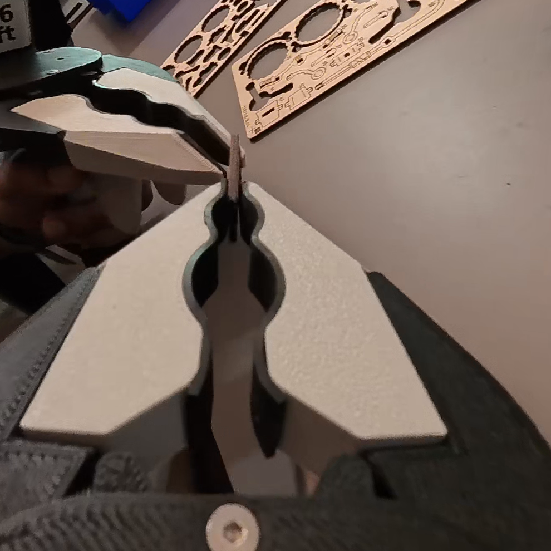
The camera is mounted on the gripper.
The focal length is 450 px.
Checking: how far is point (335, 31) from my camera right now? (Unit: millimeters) About 275 millimeters.
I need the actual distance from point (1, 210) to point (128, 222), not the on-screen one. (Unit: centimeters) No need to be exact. About 10 centimeters.
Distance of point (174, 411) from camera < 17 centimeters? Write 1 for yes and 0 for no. 1
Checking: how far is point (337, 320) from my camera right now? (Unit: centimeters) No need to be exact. About 9 centimeters.
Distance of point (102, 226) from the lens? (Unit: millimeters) About 242 millimeters.
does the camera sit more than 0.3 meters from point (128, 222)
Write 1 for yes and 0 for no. 0
